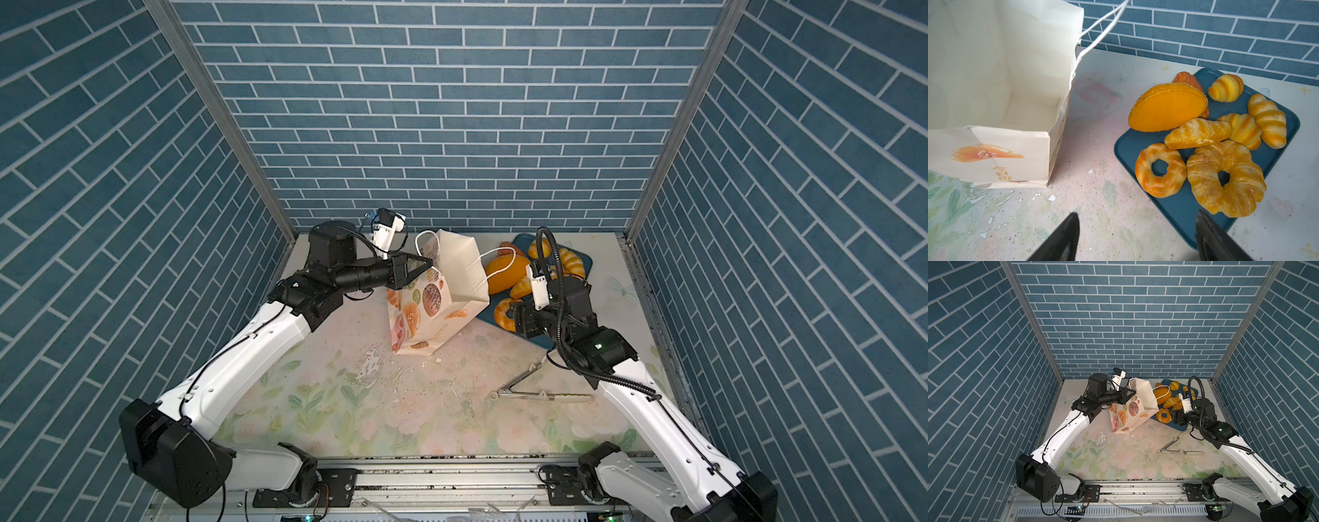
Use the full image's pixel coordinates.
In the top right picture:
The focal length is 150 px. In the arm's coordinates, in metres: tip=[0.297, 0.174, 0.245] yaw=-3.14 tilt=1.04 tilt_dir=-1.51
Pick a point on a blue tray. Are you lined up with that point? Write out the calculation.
Blue tray: at (1179, 215)
Where the gripper would land if lowered vertically: (1146, 230)
Error right in the picture: about 0.065 m
Error up in the picture: about 0.023 m
Picture right, in the arm's axes = (cos(yaw), sin(yaw)) = (cos(-3.14), sin(-3.14)) = (-1.000, -0.002)
Picture up, in the arm's axes = (-sin(yaw), cos(yaw)) = (0.002, -1.000)
Move = error right * picture right + error up * picture up = 0.065 * (-1.000, -0.002) + 0.023 * (0.002, -1.000) = (-0.065, -0.023) m
Target = tip + move = (0.297, 0.174) + (-0.065, -0.023) = (0.232, 0.151) m
Length of the move = sqrt((-0.065)^2 + (-0.023)^2) = 0.069 m
Lined up (within 0.02 m)? 0.069 >= 0.02, so no
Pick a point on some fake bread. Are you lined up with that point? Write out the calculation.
Fake bread: at (1198, 132)
Where the gripper would land if lowered vertically: (1146, 230)
Error right in the picture: about 0.112 m
Error up in the picture: about 0.152 m
Picture right, in the arm's axes = (cos(yaw), sin(yaw)) = (cos(-3.14), sin(-3.14)) = (-1.000, -0.002)
Picture up, in the arm's axes = (-sin(yaw), cos(yaw)) = (0.002, -1.000)
Move = error right * picture right + error up * picture up = 0.112 * (-1.000, -0.002) + 0.152 * (0.002, -1.000) = (-0.112, -0.152) m
Target = tip + move = (0.297, 0.174) + (-0.112, -0.152) = (0.185, 0.022) m
Length of the move = sqrt((-0.112)^2 + (-0.152)^2) = 0.189 m
Lined up (within 0.02 m)? 0.189 >= 0.02, so no
